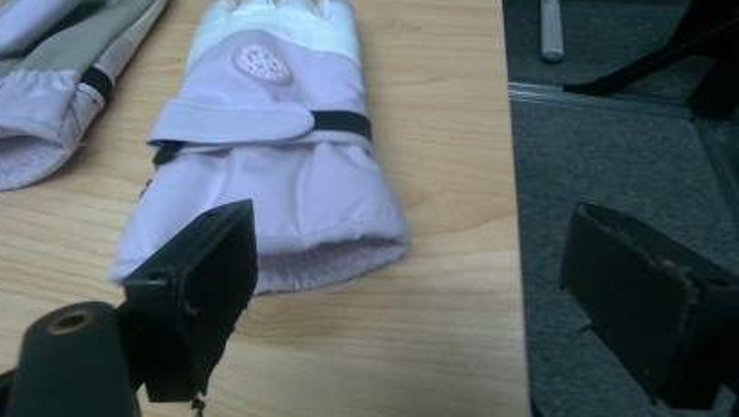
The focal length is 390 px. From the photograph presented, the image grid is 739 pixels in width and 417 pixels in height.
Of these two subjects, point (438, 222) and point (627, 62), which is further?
point (627, 62)

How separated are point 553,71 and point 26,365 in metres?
1.511

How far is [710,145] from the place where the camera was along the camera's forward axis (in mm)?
1103

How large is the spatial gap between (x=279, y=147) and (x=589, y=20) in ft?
5.852

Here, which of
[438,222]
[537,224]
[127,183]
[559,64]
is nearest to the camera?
[438,222]

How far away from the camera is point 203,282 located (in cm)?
7.1

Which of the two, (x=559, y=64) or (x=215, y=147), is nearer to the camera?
(x=215, y=147)

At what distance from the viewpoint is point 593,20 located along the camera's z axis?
1529 millimetres

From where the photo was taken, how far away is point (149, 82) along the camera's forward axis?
261 mm

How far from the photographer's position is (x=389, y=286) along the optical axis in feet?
0.541

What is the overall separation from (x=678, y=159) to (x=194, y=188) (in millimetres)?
1311

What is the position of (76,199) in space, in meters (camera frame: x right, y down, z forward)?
(-0.150, -0.005, 0.200)

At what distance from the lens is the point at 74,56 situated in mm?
233

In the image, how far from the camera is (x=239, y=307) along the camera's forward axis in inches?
3.38

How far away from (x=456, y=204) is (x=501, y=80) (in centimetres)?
11.0

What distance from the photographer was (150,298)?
63 mm

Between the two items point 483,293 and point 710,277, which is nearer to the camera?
point 710,277

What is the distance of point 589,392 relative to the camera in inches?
28.75

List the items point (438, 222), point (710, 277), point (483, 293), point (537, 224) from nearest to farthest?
point (710, 277) → point (483, 293) → point (438, 222) → point (537, 224)

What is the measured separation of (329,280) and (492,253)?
0.072m

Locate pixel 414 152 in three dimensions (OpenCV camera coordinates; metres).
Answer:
(0.024, -0.030, 0.213)

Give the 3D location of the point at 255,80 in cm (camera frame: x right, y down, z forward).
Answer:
(-5.6, -6.3, 19.1)

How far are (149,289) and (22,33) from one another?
278 millimetres
